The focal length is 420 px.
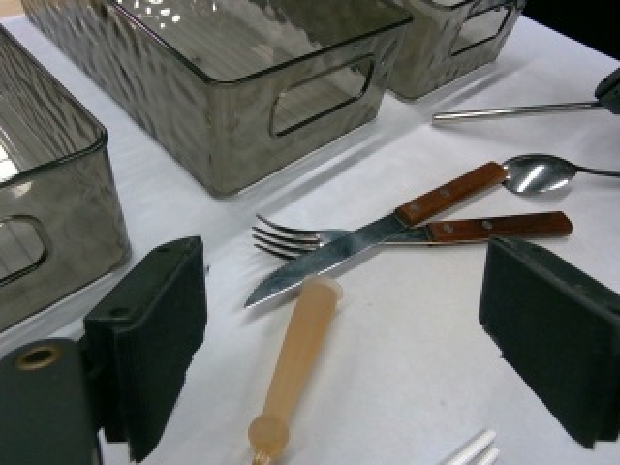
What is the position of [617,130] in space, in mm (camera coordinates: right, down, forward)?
(270, -89, 366)

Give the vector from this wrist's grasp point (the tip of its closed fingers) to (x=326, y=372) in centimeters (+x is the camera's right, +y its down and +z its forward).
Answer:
(-0.3, 5.6, 7.7)

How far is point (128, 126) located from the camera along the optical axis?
0.888ft

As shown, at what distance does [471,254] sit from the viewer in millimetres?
248

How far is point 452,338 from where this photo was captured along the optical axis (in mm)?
211

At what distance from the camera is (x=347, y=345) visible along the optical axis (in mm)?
200

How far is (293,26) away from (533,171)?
0.22 m

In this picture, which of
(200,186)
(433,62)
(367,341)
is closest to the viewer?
(367,341)

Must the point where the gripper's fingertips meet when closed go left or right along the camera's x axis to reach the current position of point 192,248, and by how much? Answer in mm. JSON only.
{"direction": "left", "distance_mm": 36}

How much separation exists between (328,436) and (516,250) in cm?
12.1

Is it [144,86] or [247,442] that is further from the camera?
[144,86]

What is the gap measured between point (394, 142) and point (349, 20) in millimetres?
92

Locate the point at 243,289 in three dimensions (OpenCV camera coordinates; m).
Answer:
(-0.033, 0.029, 0.210)

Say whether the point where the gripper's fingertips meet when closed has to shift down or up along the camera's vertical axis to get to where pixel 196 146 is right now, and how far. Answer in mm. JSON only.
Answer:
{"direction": "up", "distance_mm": 54}

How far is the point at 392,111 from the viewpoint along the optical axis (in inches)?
12.92

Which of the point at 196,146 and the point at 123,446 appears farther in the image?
the point at 196,146

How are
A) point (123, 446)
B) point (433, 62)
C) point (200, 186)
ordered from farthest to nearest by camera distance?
1. point (433, 62)
2. point (200, 186)
3. point (123, 446)

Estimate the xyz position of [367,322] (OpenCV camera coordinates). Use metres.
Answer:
(0.028, 0.045, 0.209)

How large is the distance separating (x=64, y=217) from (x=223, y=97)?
0.08 metres

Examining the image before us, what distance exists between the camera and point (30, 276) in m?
0.17

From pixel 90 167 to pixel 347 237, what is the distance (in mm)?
130

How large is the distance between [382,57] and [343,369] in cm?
18.9

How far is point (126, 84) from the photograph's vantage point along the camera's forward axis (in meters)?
0.25

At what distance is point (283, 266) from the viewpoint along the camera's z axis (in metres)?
0.21

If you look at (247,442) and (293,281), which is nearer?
(247,442)

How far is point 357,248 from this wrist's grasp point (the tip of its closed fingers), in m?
0.12

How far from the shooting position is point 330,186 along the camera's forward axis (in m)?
0.27
